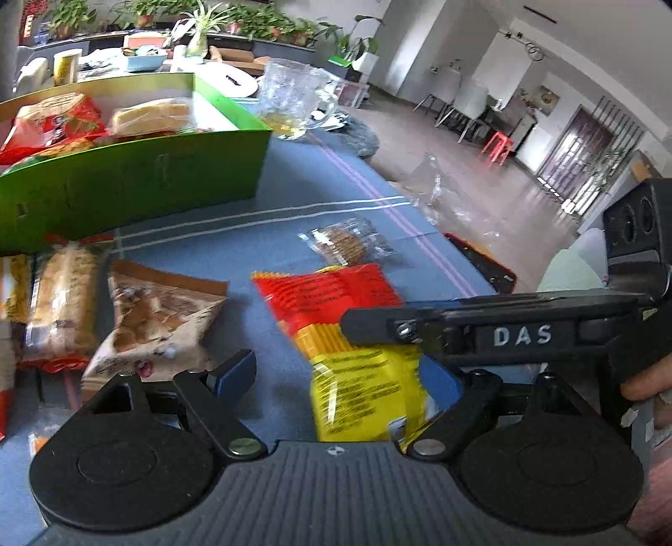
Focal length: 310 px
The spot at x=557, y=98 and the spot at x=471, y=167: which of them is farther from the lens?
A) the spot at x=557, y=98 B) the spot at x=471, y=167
A

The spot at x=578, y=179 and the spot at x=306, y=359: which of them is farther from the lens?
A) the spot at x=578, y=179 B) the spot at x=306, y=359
A

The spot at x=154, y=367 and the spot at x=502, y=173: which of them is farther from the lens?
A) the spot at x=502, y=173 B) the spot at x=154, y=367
A

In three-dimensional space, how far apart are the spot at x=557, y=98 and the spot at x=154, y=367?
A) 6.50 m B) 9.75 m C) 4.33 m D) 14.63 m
A

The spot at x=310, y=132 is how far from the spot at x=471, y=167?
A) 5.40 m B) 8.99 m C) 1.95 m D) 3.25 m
D

